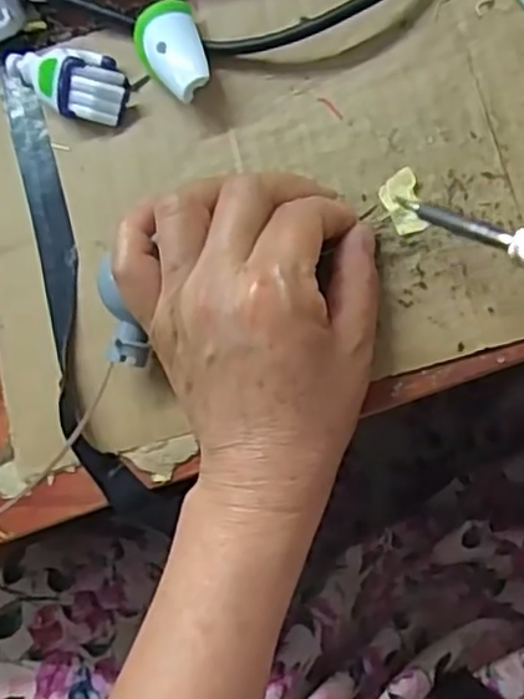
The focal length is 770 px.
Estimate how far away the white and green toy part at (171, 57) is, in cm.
34.0
